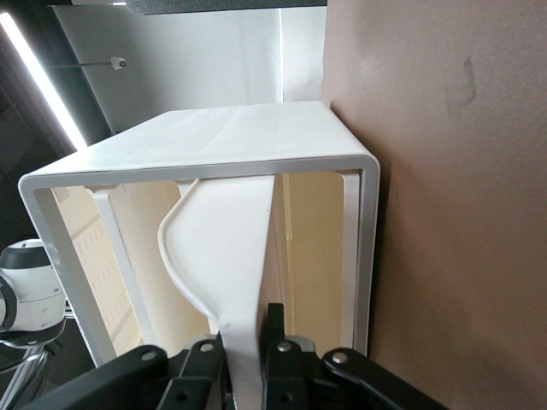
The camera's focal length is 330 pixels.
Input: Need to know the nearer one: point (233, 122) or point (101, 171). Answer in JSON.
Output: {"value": "point (101, 171)"}
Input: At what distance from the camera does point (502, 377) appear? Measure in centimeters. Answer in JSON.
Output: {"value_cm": 12.3}
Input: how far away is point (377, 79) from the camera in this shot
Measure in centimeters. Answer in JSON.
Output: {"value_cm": 28.2}
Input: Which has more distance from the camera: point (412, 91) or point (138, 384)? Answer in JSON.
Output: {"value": "point (412, 91)"}
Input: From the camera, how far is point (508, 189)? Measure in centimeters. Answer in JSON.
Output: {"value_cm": 11.8}
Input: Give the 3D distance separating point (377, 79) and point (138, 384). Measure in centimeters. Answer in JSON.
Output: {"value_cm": 27.7}
